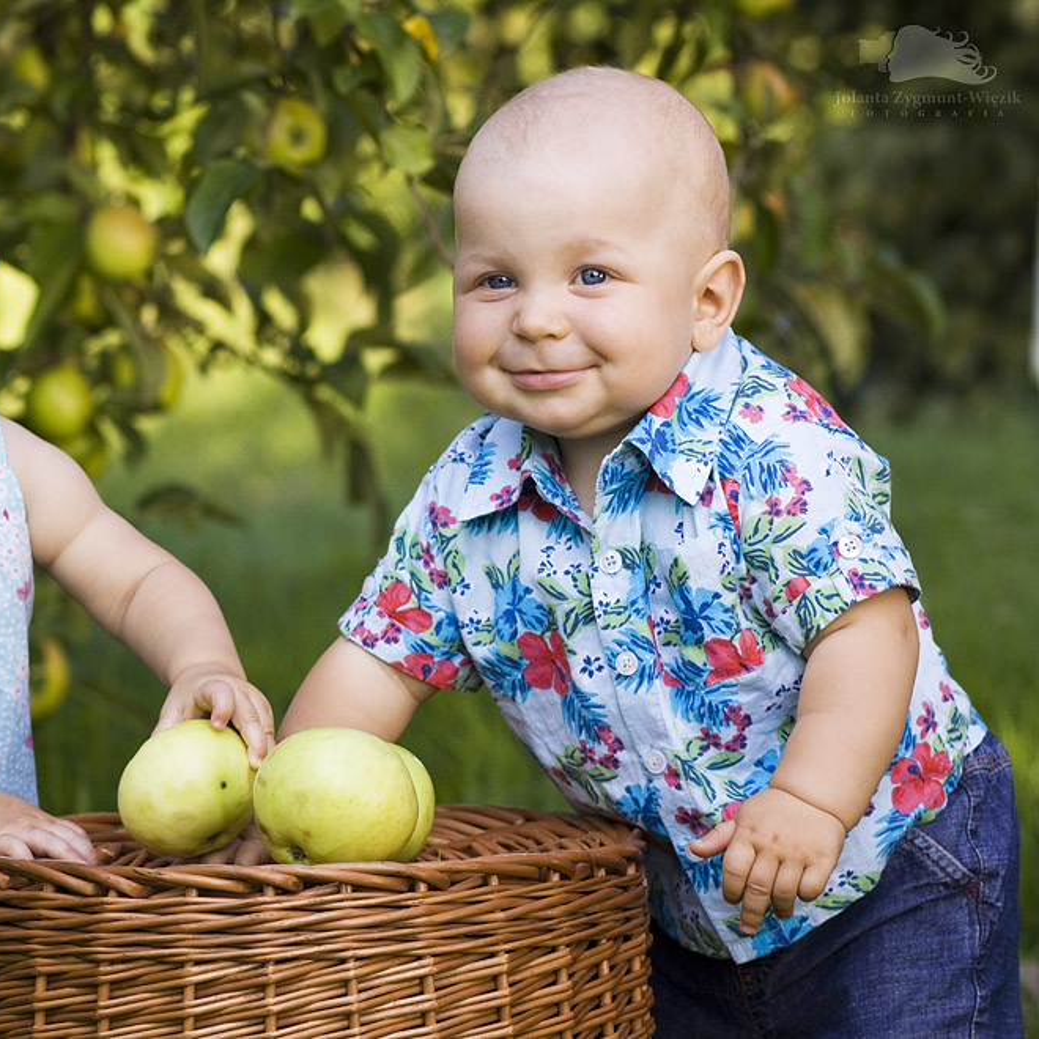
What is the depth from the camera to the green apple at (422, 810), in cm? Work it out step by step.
Opposite edges: (408, 749), (410, 861)
True size across the view ~ 5.3 cm
Apparent size = sqrt((410 - 408)**2 + (861 - 749)**2) = 112 px
Focal length ~ 4170 px
Depth = focal length * true size / apparent size = 4170 * 5.3 / 112 = 197.3 cm
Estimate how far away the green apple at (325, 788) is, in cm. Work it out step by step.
Opposite edges: (252, 801), (418, 801)
True size across the view ~ 7.6 cm
Apparent size = 418 - 252 = 166 px
Depth = focal length * true size / apparent size = 4170 * 7.6 / 166 = 190.9 cm
